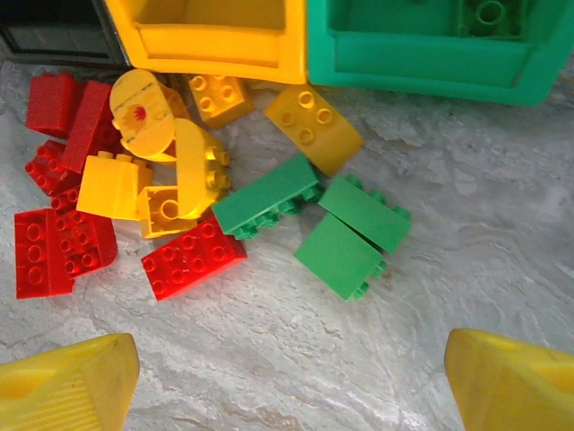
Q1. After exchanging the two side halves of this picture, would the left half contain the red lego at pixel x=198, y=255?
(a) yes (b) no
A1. (b)

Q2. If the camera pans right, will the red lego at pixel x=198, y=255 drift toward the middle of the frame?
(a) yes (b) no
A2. (b)

